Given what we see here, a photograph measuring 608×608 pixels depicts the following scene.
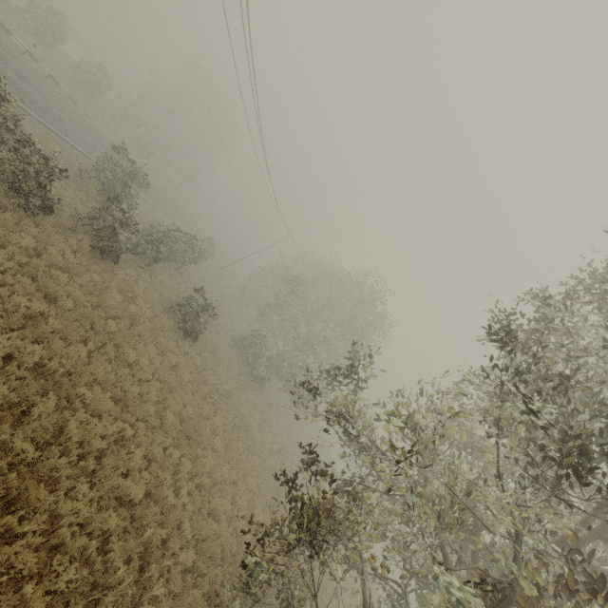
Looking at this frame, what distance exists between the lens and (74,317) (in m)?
10.8

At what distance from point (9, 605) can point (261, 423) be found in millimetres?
17539

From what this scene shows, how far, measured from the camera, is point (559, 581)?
4266mm

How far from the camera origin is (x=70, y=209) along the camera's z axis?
50.4ft

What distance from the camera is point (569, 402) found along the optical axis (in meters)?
4.13

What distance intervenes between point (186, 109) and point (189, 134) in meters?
4.72

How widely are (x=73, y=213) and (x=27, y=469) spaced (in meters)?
12.1

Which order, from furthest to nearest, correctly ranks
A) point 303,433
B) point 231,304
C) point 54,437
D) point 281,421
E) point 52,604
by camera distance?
point 231,304
point 303,433
point 281,421
point 54,437
point 52,604

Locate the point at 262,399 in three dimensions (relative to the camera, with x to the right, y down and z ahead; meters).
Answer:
(-3.51, 8.11, 25.81)

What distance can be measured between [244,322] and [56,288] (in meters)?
27.6

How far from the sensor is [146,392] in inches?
481

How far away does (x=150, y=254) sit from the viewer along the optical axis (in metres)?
18.4

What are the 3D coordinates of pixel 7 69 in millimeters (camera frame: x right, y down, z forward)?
(-16464, -12987, 16859)

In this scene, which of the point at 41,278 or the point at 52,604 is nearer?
the point at 52,604

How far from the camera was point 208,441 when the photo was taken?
14156 millimetres

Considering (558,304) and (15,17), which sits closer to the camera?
(558,304)

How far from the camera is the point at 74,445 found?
823 cm

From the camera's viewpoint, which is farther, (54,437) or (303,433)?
(303,433)

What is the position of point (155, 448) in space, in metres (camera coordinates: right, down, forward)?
(-5.17, 5.04, 10.58)

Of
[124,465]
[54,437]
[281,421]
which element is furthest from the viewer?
[281,421]

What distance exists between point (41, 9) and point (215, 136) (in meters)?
22.1
